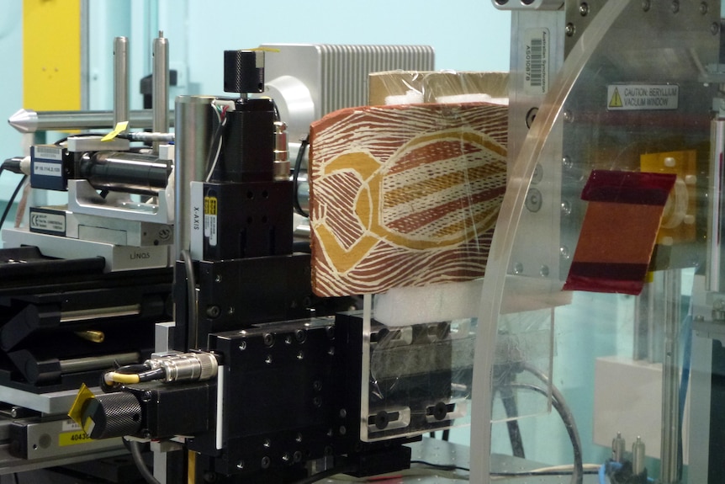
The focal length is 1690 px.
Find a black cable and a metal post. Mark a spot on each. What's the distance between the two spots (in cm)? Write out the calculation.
Black cable: pixel (191, 298), depth ≈ 140.9 cm
Metal post: pixel (161, 86), depth ≈ 181.1 cm
Offset in the image plane ≈ 22.6 cm
Depth offset = 181.1 - 140.9 = 40.2 cm
Total distance = √(offset in the image plane² + depth offset²) = √(22.6² + 40.2²) = 46.1 cm
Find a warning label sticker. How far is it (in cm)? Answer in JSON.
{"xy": [642, 97], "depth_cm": 132.5}
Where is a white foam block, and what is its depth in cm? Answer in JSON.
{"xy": [428, 303], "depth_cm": 147.0}
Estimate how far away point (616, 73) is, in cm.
130.7
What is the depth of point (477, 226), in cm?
149.0
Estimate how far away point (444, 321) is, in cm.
148.5
